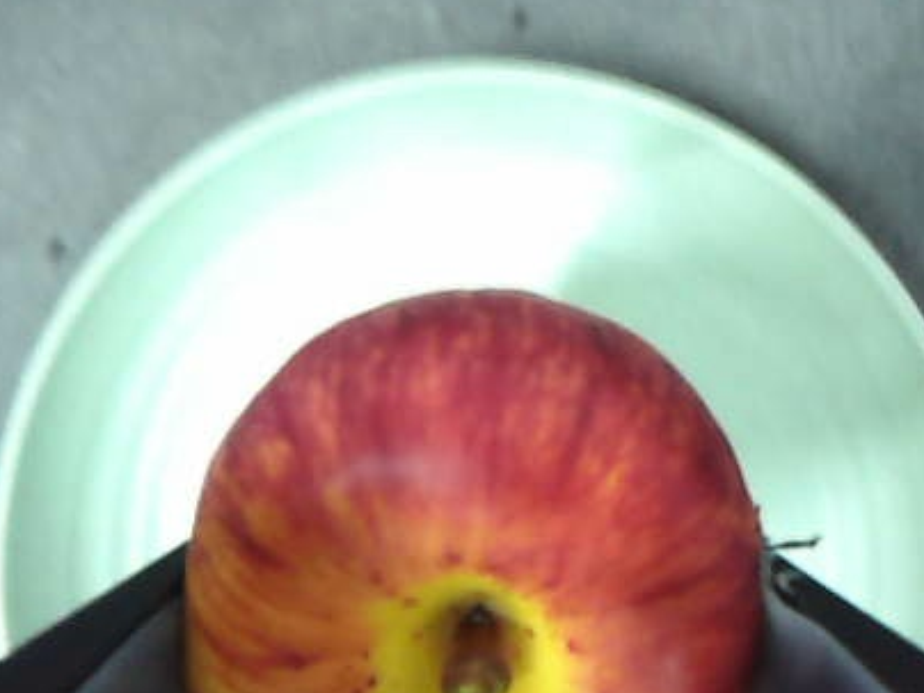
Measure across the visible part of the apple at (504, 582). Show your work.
True size ≈ 6.3 cm
Endpoints: (188, 582), (758, 582)
Size in the image = 758 - 188 = 570 px
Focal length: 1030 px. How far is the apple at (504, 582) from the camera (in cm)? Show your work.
Distance = focal length * true size / size in the image = 1030 * 6.3 / 570 = 11.4 cm
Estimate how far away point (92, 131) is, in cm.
24.7
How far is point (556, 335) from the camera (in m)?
0.11
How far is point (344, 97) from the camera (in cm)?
21.3
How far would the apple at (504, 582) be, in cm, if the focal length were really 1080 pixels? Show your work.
Distance = focal length * true size / size in the image = 1080 * 6.3 / 570 = 11.9 cm
